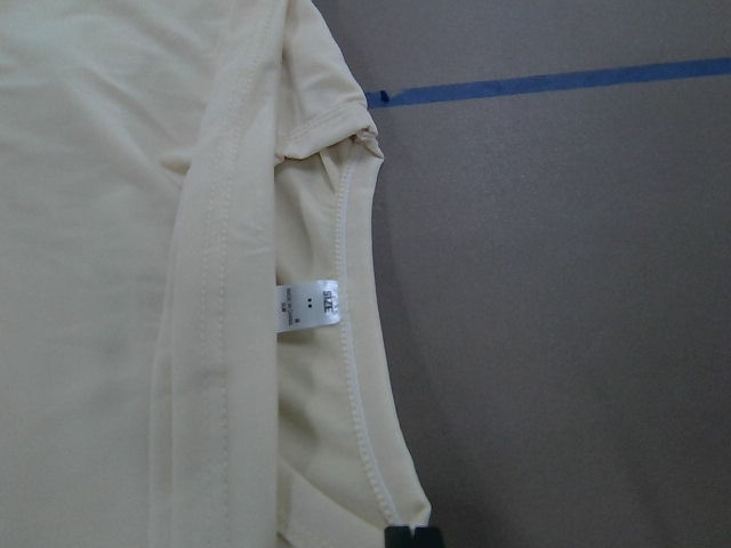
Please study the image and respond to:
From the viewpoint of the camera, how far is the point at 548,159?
0.244 m

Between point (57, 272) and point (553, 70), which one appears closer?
point (57, 272)

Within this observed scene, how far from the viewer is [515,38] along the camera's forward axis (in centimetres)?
27.4

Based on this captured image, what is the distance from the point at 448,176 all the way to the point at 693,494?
6.17 inches

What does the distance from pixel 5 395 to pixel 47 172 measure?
0.342 ft

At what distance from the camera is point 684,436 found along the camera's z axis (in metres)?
0.194

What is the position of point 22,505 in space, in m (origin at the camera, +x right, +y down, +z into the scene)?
(-0.126, 0.085, 0.192)

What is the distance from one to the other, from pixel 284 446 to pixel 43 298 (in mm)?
124

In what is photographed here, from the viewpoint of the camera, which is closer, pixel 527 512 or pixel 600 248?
pixel 527 512

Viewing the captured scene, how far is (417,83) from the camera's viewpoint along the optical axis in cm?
26.6

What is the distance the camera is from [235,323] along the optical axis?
19.3 cm

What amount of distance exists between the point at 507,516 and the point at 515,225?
4.61 inches

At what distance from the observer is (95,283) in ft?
0.744

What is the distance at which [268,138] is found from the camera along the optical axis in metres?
0.236

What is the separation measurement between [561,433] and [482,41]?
0.196 meters

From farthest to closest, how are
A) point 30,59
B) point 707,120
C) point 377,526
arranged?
point 30,59 → point 707,120 → point 377,526

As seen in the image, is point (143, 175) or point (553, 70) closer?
point (143, 175)

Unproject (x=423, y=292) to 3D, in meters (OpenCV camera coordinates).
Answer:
(0.024, 0.009, 0.221)

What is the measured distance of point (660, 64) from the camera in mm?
262

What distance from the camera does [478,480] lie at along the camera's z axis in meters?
0.192

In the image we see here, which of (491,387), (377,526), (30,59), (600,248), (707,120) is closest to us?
(377,526)

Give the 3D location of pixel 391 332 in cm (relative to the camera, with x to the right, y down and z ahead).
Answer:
(1.0, 2.5, 21.5)

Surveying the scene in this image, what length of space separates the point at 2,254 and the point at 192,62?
0.129 metres
